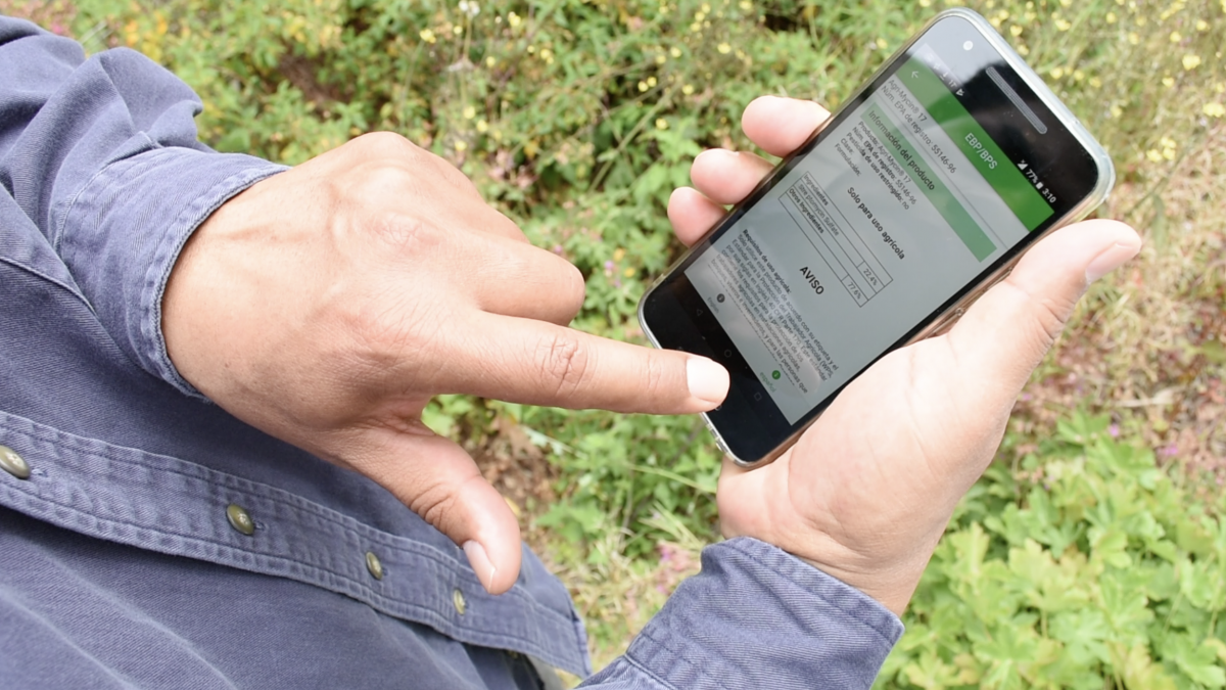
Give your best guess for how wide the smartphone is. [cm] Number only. 6.3
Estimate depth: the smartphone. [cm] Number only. 23.9
